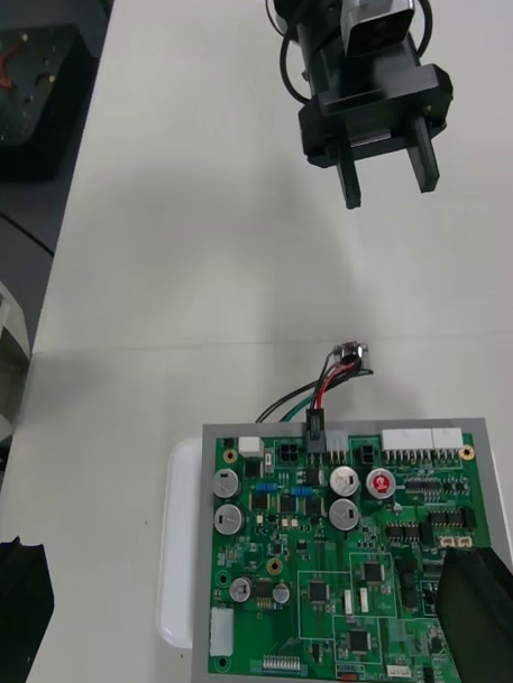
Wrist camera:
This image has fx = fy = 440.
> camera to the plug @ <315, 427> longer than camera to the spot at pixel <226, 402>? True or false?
False.
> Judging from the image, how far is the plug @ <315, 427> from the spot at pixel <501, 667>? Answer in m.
0.211 meters.
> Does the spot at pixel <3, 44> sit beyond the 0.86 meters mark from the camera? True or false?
True.
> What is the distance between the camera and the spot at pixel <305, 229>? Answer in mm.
558 millimeters.
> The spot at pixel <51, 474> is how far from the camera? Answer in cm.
47.1 centimeters.
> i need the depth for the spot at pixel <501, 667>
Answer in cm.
7.6 centimeters.
